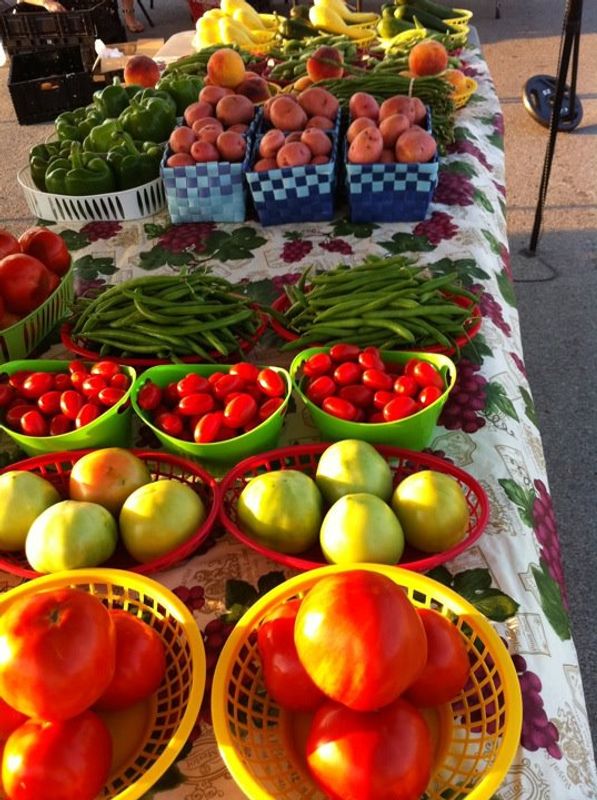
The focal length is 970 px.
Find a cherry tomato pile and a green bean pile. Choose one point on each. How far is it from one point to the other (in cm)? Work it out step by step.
Cherry tomato pile: pixel (215, 403), depth ≈ 97.6 cm
Green bean pile: pixel (376, 306), depth ≈ 108.7 cm
Difference across the image ≈ 20.2 cm
Depth difference = 108.7 − 97.6 = 11.1 cm
Distance = √(difference across the image² + depth difference²) = √(20.2² + 11.1²) = 23.0 cm
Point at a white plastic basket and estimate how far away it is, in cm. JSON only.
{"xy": [93, 202], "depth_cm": 144.4}
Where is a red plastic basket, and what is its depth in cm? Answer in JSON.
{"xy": [310, 466], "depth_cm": 94.4}
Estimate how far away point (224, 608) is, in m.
0.872
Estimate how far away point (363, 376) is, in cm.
98.9
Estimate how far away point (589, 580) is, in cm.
136.1
